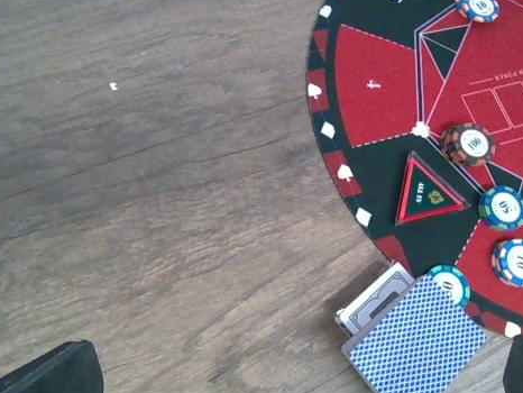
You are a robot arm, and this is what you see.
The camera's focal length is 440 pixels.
Would packing the blue-checked card at [416, 347] away shrink the tally of items left of the gripper in the camera's view? -> no
Scrolling through this picture from its lower end, which of the blue-checked card at [416, 347] or the triangular marker at [427, 195] do you come across first? -> the blue-checked card
